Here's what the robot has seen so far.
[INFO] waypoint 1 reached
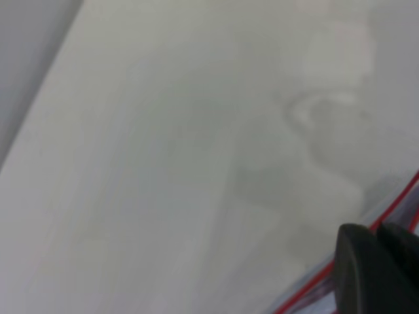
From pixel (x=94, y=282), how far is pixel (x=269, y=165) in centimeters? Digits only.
16.7

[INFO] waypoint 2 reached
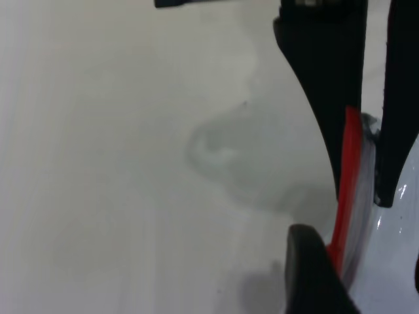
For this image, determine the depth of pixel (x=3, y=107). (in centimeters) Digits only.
34.8

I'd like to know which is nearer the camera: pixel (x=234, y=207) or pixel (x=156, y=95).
pixel (x=234, y=207)

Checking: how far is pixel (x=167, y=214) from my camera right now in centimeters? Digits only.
28.9

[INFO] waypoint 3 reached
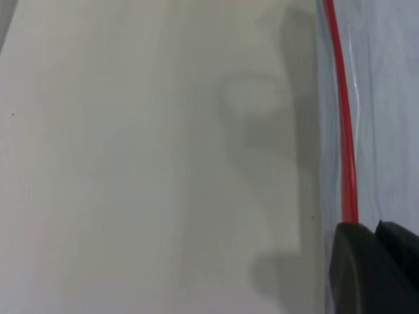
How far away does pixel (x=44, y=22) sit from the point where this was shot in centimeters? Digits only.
35.3

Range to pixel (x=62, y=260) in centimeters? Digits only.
28.9

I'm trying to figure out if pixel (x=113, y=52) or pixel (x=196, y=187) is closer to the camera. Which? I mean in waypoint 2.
pixel (x=196, y=187)

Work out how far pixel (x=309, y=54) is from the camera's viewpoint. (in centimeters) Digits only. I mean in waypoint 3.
29.0

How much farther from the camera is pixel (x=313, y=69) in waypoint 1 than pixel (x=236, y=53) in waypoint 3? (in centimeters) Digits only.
6.7

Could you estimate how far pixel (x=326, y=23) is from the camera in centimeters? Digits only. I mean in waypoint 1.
39.3

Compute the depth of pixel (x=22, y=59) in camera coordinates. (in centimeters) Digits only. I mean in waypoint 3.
34.7

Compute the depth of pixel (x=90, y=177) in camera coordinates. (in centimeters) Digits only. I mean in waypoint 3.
30.2

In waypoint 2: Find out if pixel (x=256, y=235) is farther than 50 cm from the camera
no

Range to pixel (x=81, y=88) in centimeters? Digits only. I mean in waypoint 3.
32.6

